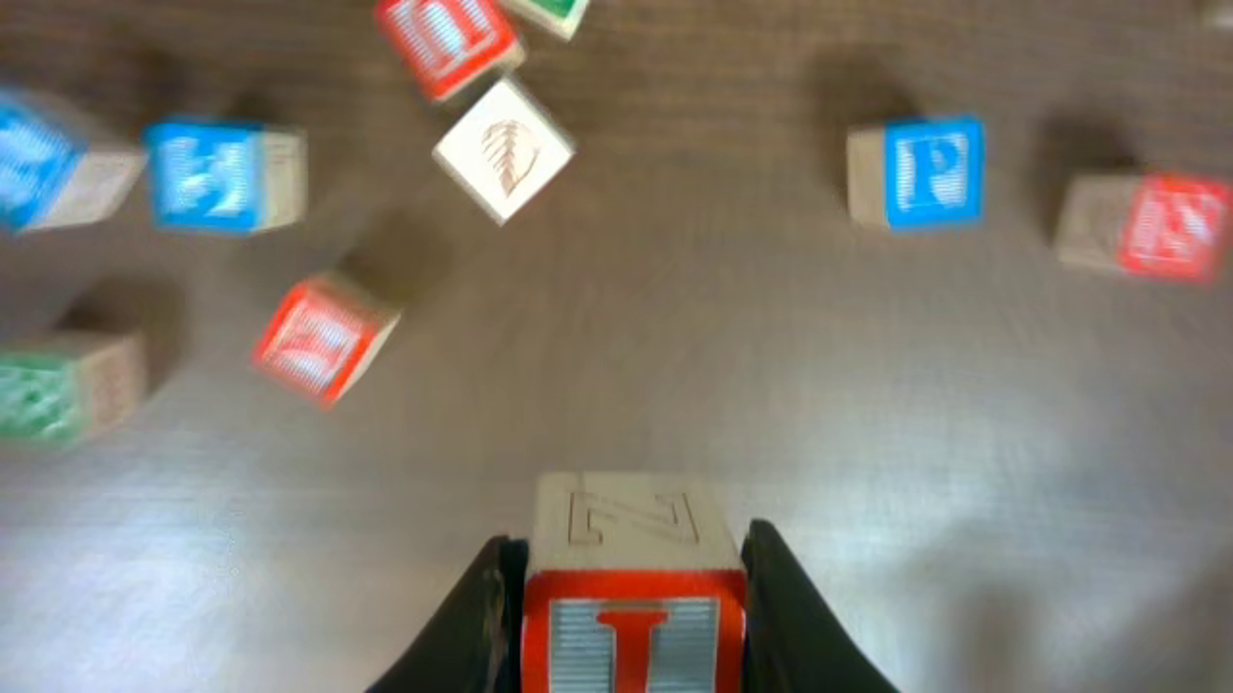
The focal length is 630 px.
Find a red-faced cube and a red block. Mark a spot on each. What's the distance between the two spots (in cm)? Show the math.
Red-faced cube: at (636, 570), depth ≈ 7.8 cm
Red block: at (451, 35), depth ≈ 17.9 cm
Offset in the image plane ≈ 12.8 cm
Depth offset = 17.9 - 7.8 = 10.1 cm
Straight-line distance = √(offset in the image plane² + depth offset²) = √(12.8² + 10.1²) = 16.3 cm
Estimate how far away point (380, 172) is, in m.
0.218
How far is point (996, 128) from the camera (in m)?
0.221
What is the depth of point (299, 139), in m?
0.214
